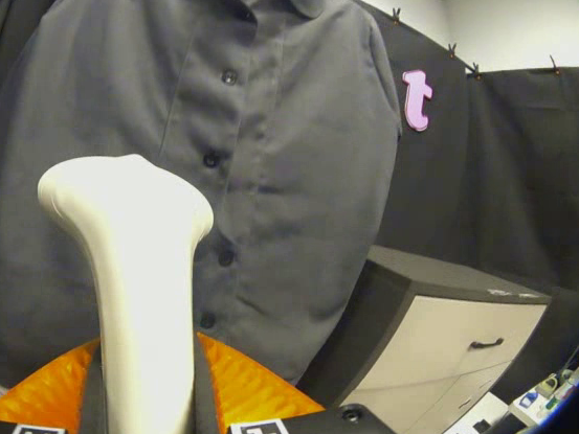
Prompt: In this photo, does pixel (68, 107) lie less than 500 millimeters from the point the shot was taken from? Write 1 for yes and 0 for no.
Response: 1

Prompt: For the log: distance between pixel (289, 99) and pixel (313, 153) (millimeters)? Tell me briefly.
Response: ~73 millimeters

Prompt: Pixel (288, 85) is how far from pixel (347, 191) (millimeters)? Tell me briefly.
Response: Just about 152 millimeters.

Prompt: Tell me how far into the scene pixel (289, 99) sits, measured from the camera. Measure in millimeters. Tell me briefly.
Response: Looks like 369 millimeters.

Prompt: Compute the depth of pixel (313, 153) in camera coordinates. Measure in millimeters. Answer in a sentence.
Response: The camera is 380 millimeters from pixel (313, 153).

Prompt: Find out if pixel (347, 191) is farther than 1000 millimeters from the camera
Write 1 for yes and 0 for no.
Response: 0

Prompt: Is pixel (288, 85) more remote from the camera than pixel (147, 122)? Write 1 for yes and 0 for no.
Response: 1

Prompt: Camera-to-pixel (258, 93) range (millimeters)? Tell me briefly.
Response: Maybe 349 millimeters.

